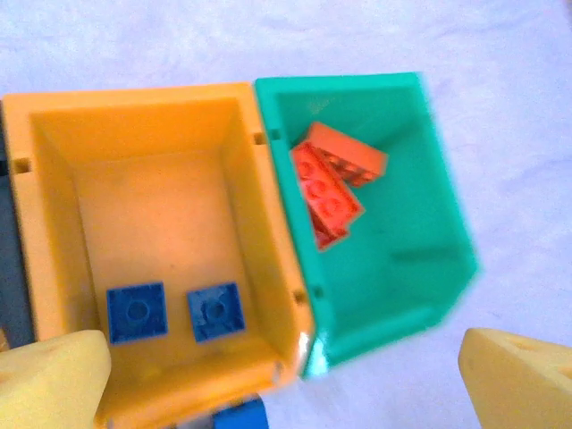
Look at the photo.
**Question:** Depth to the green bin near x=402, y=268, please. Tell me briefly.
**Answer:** 280 mm from the camera.

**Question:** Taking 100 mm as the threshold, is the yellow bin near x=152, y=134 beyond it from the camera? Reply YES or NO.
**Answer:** YES

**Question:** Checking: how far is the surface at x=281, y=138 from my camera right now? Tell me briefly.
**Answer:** Its depth is about 195 mm.

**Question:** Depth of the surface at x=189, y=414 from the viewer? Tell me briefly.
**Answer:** Close to 193 mm.

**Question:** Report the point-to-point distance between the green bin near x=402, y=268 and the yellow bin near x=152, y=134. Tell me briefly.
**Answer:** My estimate is 209 mm.

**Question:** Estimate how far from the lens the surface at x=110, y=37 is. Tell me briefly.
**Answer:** Depth: 255 mm.

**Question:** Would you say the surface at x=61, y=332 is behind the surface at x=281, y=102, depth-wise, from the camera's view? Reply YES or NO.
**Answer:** NO

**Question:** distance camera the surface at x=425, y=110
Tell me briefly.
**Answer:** Roughly 235 mm from the viewpoint.

